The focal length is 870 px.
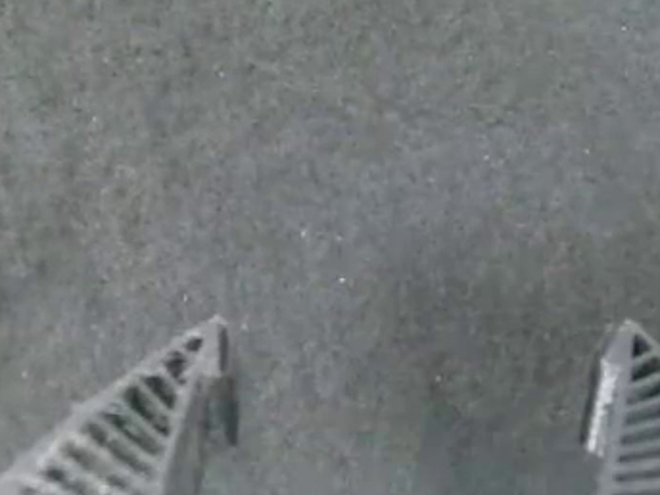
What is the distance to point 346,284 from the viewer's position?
0.17m

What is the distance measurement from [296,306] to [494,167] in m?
0.05

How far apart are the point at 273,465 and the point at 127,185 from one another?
6.4cm

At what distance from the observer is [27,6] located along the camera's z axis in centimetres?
19.2

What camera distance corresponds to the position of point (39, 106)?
0.18 meters

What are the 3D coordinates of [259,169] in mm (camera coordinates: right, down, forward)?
(-14, -16, 176)

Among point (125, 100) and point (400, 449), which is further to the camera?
point (125, 100)

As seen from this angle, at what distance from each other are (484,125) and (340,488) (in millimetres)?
75

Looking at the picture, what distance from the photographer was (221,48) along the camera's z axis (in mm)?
184

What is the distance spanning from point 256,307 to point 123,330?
2.7 cm

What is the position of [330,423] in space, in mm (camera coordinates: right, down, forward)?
(0, 32, 161)

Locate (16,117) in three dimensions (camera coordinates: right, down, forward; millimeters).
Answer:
(-67, -28, 185)

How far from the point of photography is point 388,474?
0.518 feet

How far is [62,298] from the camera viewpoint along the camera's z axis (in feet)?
0.57

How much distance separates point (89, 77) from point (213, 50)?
0.090ft

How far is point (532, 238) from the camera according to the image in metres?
0.17

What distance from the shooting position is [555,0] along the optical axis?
0.18 m

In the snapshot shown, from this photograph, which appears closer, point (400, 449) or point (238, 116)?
point (400, 449)

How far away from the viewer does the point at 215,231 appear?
0.569ft

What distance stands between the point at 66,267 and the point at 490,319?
84 mm
